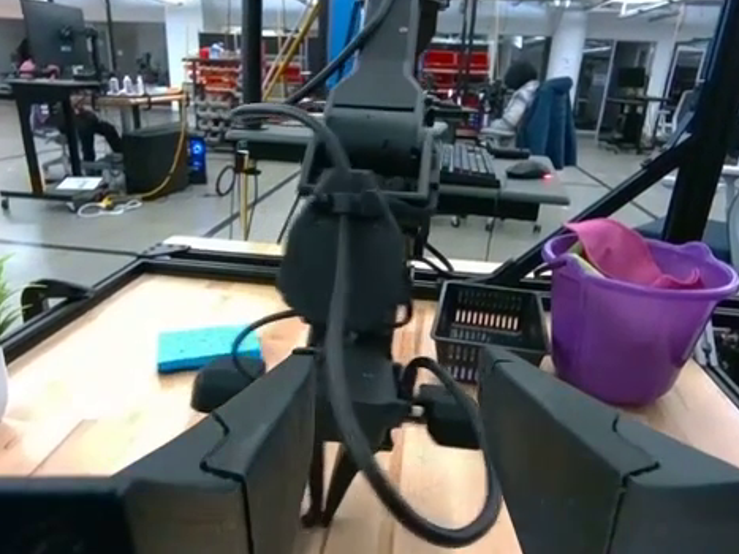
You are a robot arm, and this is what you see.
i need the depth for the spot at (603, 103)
503.3 centimeters.

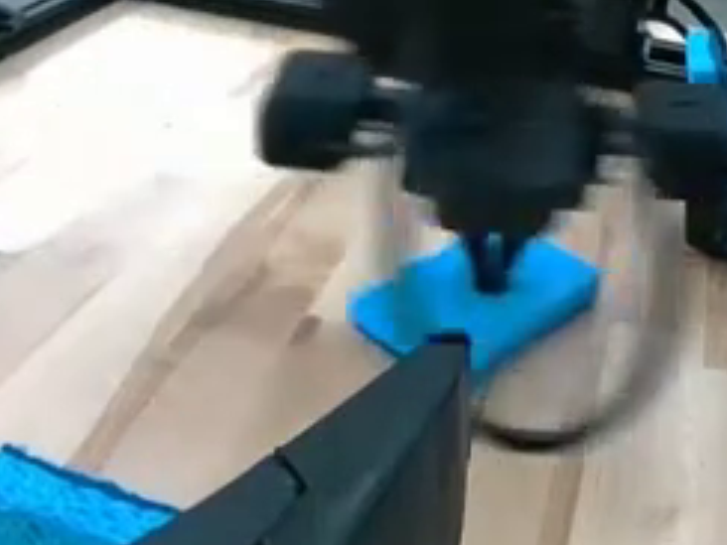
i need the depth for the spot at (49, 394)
39.3 centimeters.

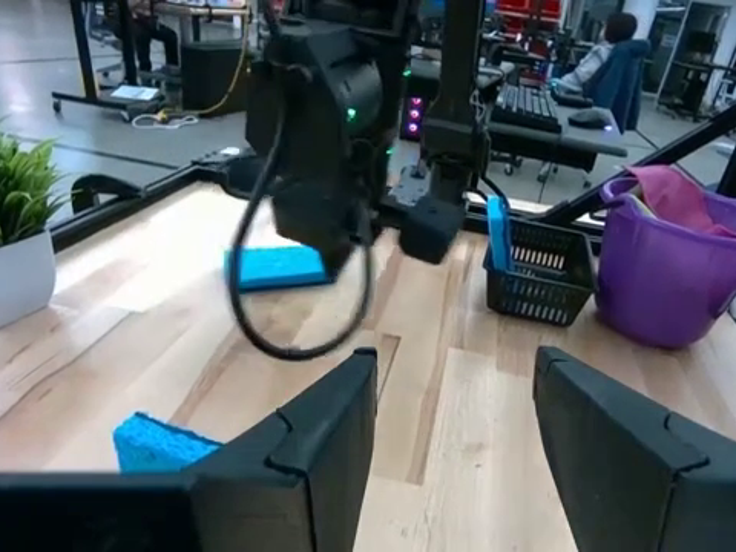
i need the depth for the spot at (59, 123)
380.7 centimeters.

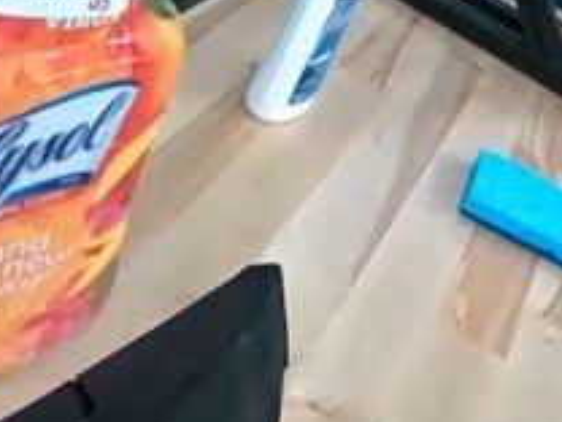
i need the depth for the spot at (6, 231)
29.1 centimeters.

